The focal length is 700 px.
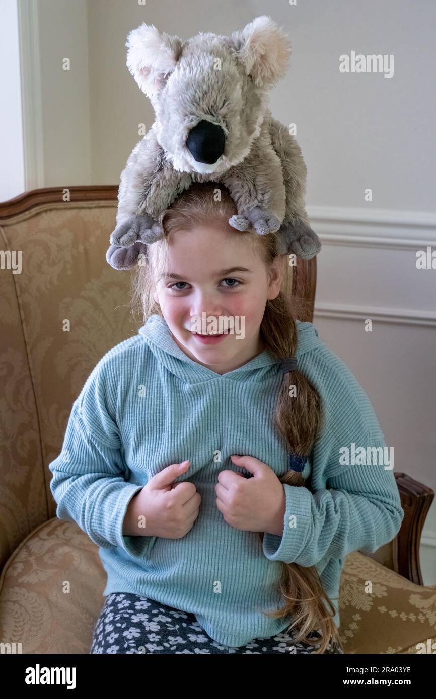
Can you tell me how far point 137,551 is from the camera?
3.78 ft

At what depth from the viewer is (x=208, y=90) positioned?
902mm

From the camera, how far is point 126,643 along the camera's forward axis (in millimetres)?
1062

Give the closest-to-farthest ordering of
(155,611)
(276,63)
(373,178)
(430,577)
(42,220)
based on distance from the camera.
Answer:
1. (276,63)
2. (155,611)
3. (42,220)
4. (373,178)
5. (430,577)

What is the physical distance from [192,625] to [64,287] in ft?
2.41

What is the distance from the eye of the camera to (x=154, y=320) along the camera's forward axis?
1.19m

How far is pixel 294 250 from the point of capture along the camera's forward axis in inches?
41.9

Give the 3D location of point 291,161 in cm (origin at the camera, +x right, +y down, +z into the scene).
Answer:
(11, -27, 101)

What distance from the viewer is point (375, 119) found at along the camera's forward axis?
169 cm

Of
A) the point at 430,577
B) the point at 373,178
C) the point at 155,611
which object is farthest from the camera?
the point at 430,577

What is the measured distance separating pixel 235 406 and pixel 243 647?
0.37 m

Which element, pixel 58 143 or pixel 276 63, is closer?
pixel 276 63

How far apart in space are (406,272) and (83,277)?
32.3 inches

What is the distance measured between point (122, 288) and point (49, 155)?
1.35 ft

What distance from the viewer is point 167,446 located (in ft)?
3.71

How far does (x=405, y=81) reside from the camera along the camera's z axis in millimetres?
1648

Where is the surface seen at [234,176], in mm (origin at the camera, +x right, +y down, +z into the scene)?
(23, -246, 991)

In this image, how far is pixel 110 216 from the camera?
1.51 metres

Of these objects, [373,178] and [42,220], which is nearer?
[42,220]

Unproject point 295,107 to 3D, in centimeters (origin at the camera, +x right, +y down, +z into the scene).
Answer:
(19, -60, 173)

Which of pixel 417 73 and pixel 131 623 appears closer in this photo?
pixel 131 623

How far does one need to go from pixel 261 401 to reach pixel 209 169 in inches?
15.6

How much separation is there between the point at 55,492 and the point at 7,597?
0.88 feet
